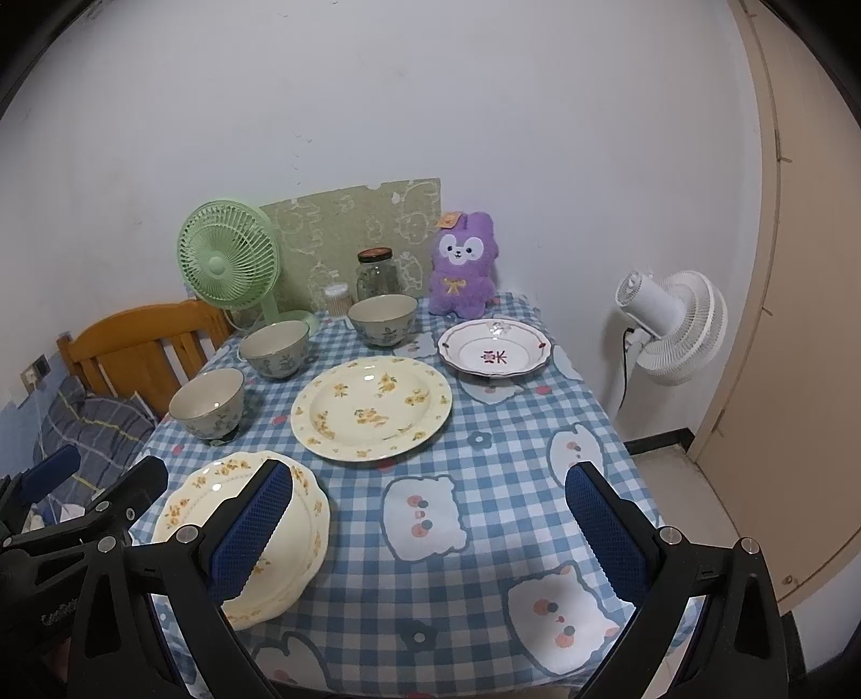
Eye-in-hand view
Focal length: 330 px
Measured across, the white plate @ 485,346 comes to 0.176 m.
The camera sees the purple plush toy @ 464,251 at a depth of 0.621 m.
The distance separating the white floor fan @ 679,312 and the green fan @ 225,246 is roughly 0.914 m.
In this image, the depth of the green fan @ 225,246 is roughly 0.452 m.
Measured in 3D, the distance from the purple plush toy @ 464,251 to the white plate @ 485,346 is 0.206 m.
